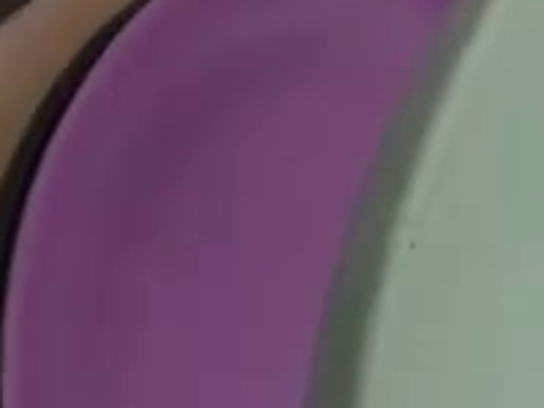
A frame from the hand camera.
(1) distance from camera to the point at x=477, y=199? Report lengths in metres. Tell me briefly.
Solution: Around 0.119 metres.
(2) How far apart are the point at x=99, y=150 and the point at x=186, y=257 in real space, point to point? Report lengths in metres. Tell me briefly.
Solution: About 0.041 metres.
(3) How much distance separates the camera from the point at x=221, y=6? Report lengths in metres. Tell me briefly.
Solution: It's about 0.195 metres away.
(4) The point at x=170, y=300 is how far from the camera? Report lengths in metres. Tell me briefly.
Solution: Roughly 0.211 metres.
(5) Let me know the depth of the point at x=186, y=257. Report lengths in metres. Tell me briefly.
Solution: The point at x=186, y=257 sits about 0.213 metres away.
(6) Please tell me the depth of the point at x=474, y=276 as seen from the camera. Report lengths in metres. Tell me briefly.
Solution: That's 0.121 metres.
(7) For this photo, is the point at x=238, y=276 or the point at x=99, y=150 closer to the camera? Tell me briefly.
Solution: The point at x=99, y=150 is closer.
